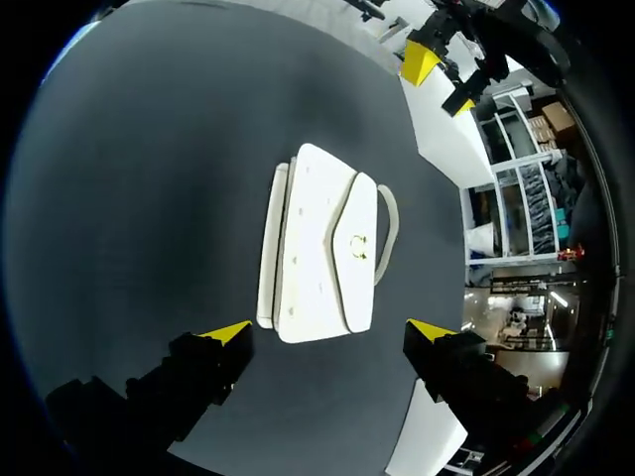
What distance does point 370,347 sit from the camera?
0.312 meters

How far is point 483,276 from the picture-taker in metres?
1.994

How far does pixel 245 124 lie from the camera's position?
0.225 m

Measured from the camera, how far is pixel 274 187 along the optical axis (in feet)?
0.791

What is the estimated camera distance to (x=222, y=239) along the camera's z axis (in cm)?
20.4

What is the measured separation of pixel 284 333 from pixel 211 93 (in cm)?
30.9

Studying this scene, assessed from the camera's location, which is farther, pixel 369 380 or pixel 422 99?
pixel 422 99

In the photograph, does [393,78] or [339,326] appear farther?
[393,78]

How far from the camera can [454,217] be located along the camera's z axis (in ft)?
1.870

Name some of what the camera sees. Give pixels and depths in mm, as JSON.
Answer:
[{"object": "bag", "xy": [323, 243], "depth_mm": 208}]

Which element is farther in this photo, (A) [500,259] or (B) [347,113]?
(A) [500,259]

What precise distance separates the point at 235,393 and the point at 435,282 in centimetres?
46.0

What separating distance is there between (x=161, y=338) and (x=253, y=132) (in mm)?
266

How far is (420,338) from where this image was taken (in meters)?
0.086

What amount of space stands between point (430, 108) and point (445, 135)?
10.9 cm

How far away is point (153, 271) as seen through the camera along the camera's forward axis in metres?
0.155

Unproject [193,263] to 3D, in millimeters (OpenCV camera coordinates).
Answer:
(-136, 18, 183)

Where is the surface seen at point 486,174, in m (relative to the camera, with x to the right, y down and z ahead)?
(0.502, -0.227, 0.495)
